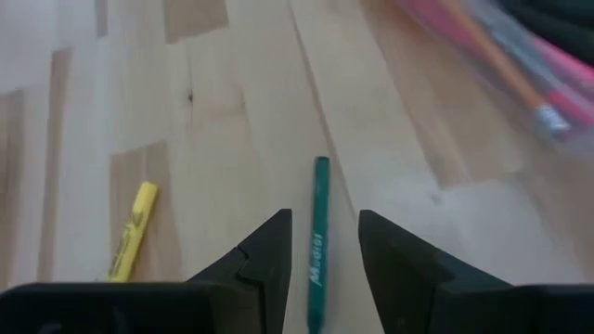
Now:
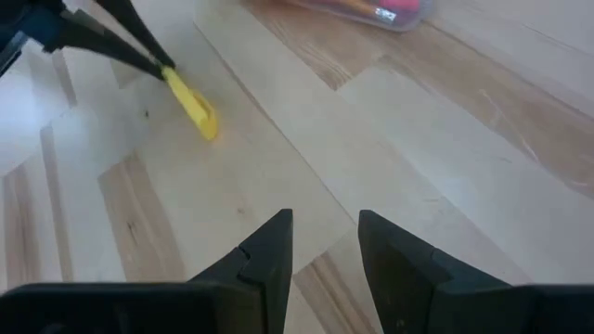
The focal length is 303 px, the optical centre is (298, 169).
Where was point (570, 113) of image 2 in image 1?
out of view
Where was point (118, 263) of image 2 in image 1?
hidden
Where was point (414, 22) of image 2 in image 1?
[575, 144]
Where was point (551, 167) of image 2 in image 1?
out of view
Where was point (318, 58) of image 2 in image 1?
[434, 132]
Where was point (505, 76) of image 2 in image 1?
out of view
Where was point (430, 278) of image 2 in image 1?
on the gripper
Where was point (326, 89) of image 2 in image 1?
[430, 183]
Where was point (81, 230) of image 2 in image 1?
[72, 218]
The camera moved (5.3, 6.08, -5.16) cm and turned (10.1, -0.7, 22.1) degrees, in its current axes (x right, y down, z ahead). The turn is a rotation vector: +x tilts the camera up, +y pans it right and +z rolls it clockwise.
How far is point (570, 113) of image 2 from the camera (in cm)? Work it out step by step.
Match in image 1: out of view, so can't triangulate
Depth by eye ≈ 15.1 cm
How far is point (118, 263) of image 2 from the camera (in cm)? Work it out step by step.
Match in image 1: hidden, so can't triangulate
Depth by eye ≈ 19.4 cm
